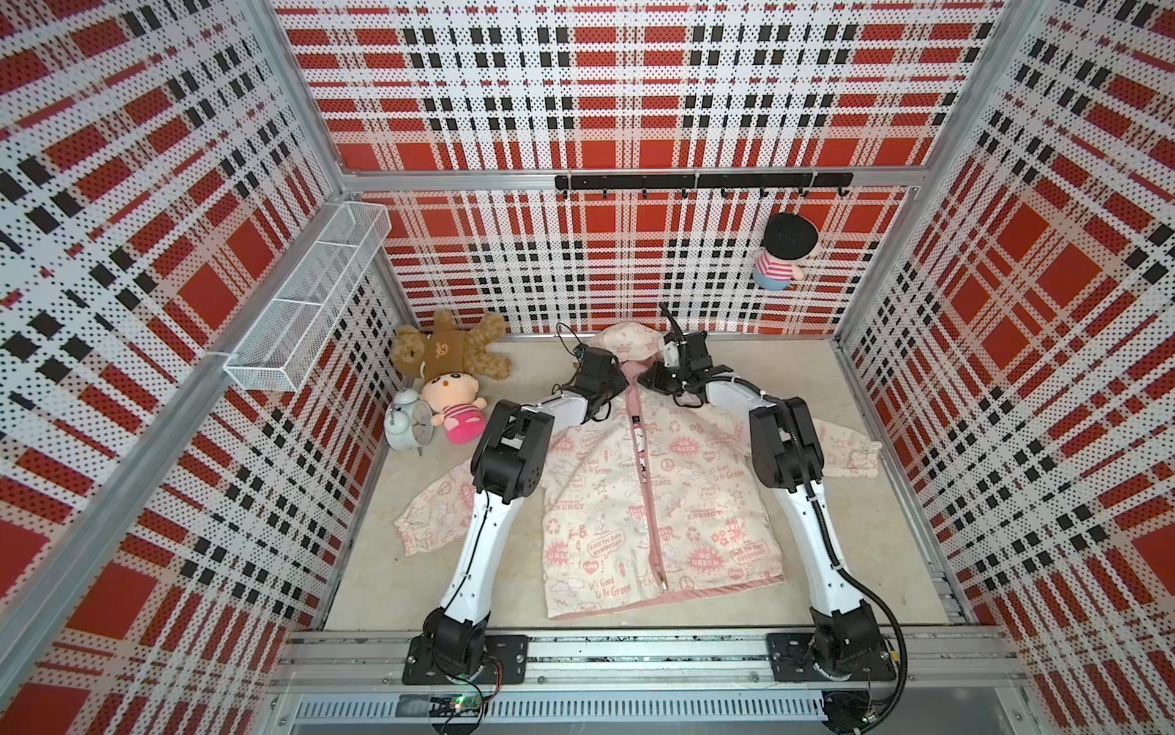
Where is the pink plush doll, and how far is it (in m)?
(456, 401), 1.011 m
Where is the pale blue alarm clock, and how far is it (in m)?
(408, 422), 0.932 m
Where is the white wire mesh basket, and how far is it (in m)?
(279, 351), 0.695 m
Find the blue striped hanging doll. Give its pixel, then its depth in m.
(789, 237), 0.940 m
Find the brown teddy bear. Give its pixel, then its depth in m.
(416, 353), 1.075 m
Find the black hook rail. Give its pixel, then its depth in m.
(841, 181), 0.907 m
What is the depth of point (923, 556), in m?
0.880
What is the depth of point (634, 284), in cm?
117.4
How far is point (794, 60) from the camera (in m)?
0.774
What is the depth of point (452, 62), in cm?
77.1
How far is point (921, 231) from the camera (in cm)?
96.6
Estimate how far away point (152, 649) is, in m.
0.552
